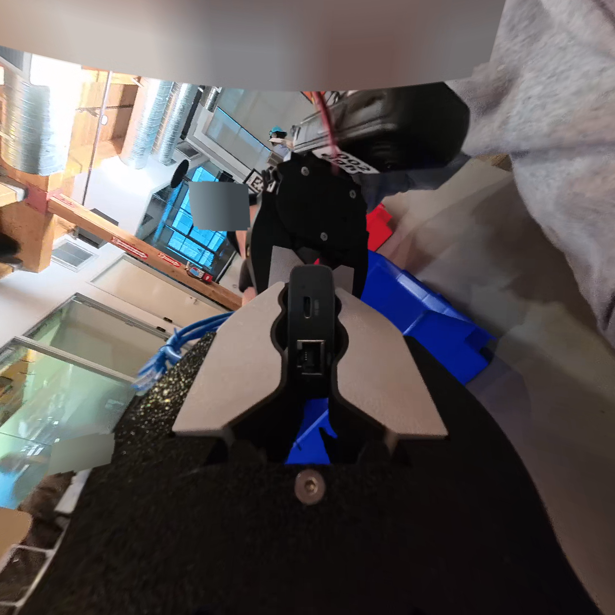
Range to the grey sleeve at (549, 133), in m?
about 0.111 m
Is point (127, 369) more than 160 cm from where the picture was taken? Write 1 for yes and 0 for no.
1
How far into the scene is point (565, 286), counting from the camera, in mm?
about 211 mm
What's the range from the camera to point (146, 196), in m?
about 4.352 m
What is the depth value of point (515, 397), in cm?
about 20.0 cm
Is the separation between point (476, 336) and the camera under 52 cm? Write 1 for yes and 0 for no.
1
